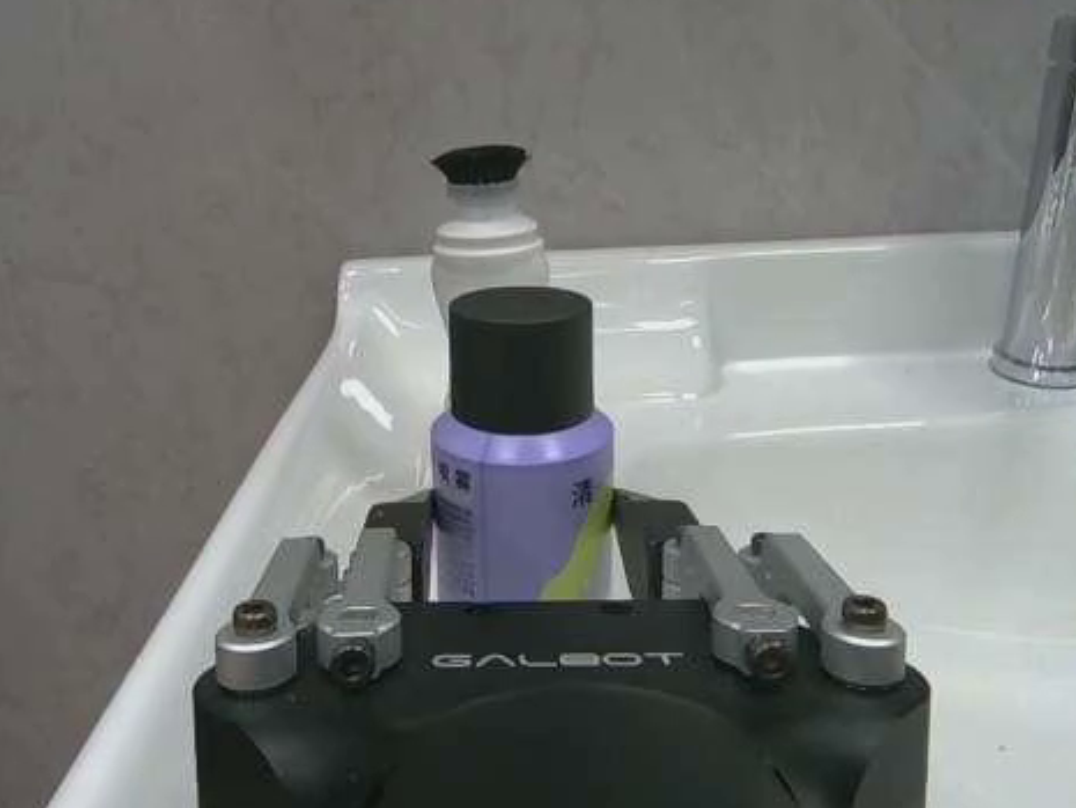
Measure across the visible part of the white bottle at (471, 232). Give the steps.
Physical size ~ 3.6 cm
Endpoints: (433, 239), (534, 221)
Apparent size = sqrt((534 - 433)**2 + (239 - 221)**2) = 103 px
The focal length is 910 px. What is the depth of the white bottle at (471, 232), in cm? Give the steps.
Depth = focal length * physical size / apparent size = 910 * 3.6 / 103 = 31.8 cm
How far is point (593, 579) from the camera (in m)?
0.21
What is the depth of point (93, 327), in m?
0.57
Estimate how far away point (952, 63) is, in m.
0.53
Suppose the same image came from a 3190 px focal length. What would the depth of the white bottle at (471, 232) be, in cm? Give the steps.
Depth = focal length * physical size / apparent size = 3190 * 3.6 / 103 = 111.5 cm
